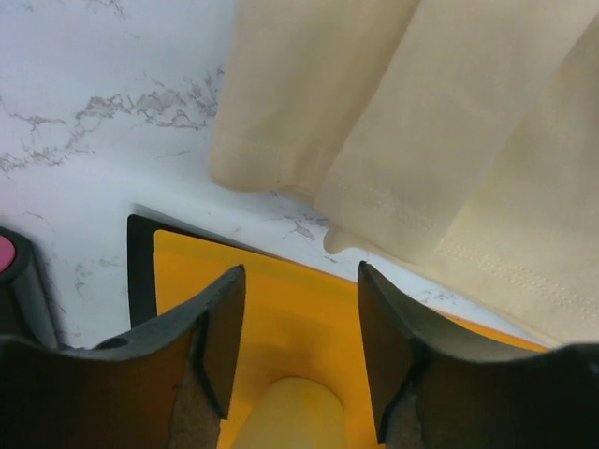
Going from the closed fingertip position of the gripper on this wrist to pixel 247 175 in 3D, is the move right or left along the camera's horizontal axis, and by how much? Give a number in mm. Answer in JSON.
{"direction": "left", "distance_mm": 24}

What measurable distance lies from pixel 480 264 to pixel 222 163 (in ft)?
0.419

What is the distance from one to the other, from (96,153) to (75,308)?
6.42 inches

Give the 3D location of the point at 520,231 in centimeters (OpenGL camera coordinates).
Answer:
(9.4, -0.2, -15.8)

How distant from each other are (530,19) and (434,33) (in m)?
0.026

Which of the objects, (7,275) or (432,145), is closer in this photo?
(432,145)

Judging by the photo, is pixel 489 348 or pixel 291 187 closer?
pixel 489 348

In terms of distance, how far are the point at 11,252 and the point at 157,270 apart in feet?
0.372

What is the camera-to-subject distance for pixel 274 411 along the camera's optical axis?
234mm

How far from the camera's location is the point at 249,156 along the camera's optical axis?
0.519ft

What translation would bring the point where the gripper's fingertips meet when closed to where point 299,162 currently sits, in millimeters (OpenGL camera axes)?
(0, 47, -15)

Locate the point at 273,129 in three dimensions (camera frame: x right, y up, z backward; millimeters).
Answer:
(-13, 40, -152)

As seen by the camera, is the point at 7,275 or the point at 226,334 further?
the point at 7,275

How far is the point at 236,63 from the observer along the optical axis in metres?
0.145

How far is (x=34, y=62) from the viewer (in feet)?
0.590

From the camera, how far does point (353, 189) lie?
0.476 ft

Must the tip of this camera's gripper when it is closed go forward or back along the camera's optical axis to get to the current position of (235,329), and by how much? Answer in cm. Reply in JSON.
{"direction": "back", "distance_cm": 2.7}

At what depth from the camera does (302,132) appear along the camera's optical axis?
15.7 centimetres

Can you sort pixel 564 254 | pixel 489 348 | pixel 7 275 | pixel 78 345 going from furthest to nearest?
1. pixel 78 345
2. pixel 7 275
3. pixel 564 254
4. pixel 489 348

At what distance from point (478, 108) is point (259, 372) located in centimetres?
22.5

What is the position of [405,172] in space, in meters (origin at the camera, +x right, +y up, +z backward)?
(0.037, 0.020, -0.136)

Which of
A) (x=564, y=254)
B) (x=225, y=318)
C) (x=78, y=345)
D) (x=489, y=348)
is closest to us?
(x=489, y=348)

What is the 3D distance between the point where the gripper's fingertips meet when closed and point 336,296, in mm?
66

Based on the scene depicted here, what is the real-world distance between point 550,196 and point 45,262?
0.324 metres

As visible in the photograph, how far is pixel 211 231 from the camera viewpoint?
21.0 cm

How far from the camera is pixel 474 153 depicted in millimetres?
126

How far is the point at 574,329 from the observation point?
0.563ft
